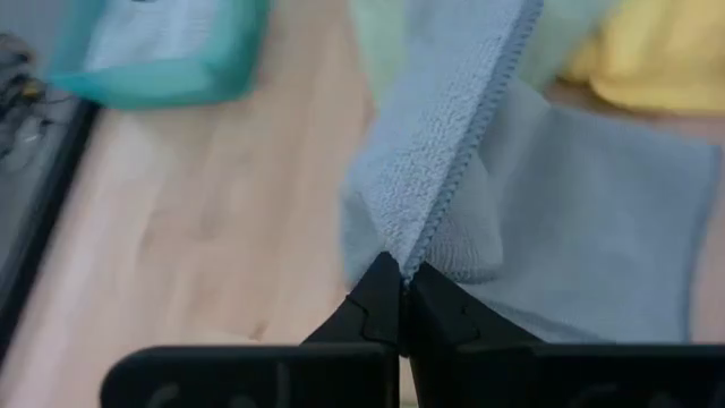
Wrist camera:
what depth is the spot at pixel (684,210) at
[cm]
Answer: 19.9
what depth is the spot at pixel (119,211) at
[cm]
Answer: 33.3
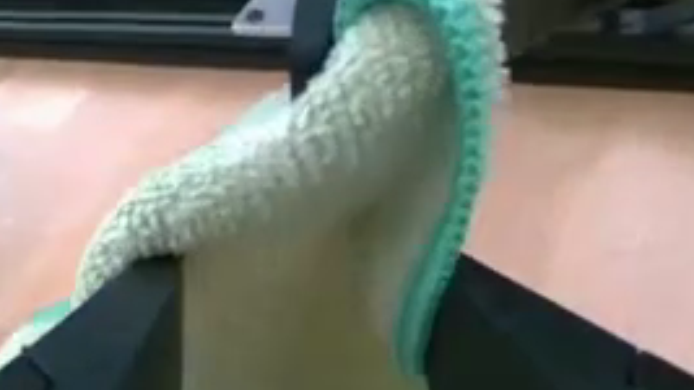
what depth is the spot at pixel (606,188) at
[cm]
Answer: 31.7
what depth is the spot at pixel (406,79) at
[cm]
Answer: 8.4
